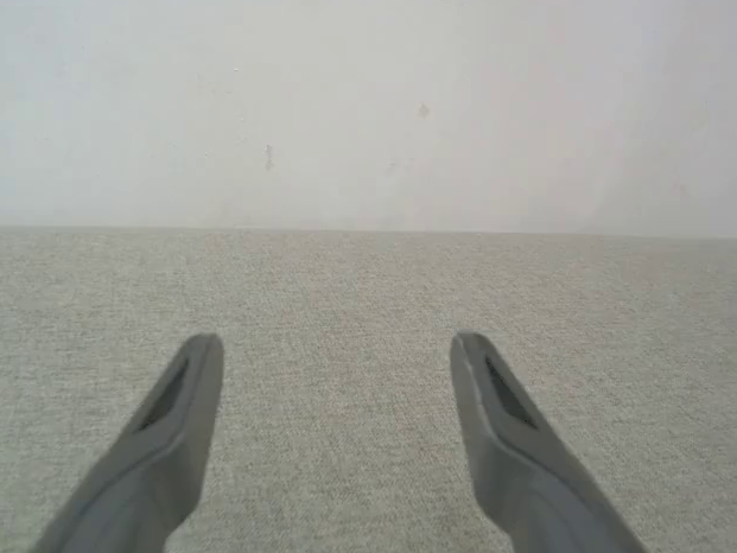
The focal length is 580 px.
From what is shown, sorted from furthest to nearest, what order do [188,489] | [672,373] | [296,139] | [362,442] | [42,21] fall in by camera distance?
1. [296,139]
2. [42,21]
3. [672,373]
4. [362,442]
5. [188,489]

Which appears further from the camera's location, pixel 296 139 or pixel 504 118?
pixel 504 118

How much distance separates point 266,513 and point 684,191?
0.591 m

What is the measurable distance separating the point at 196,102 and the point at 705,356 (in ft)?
1.149

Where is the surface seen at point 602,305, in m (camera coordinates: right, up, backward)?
(0.116, -0.015, -0.298)

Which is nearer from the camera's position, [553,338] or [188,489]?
[188,489]

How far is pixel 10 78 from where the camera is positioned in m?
0.367

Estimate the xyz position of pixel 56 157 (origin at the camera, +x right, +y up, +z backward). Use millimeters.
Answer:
(-221, 84, -401)

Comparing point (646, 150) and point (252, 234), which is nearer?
point (252, 234)

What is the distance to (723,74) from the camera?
0.539 m

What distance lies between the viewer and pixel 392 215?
51.2 cm

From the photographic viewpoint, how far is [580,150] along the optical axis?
0.537 metres

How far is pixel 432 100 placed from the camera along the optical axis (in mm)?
466

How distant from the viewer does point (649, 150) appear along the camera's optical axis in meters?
0.562

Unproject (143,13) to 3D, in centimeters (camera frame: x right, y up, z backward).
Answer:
(-14.8, 17.1, -37.1)

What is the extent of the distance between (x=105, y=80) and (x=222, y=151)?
0.093 m

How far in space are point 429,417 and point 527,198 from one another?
39.5 cm

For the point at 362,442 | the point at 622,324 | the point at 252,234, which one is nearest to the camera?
the point at 362,442

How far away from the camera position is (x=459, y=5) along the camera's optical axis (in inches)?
16.97

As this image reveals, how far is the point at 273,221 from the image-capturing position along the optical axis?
0.479 m

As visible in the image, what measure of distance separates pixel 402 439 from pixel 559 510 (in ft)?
0.391

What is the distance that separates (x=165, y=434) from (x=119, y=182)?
391 mm

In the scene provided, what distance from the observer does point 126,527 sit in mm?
67
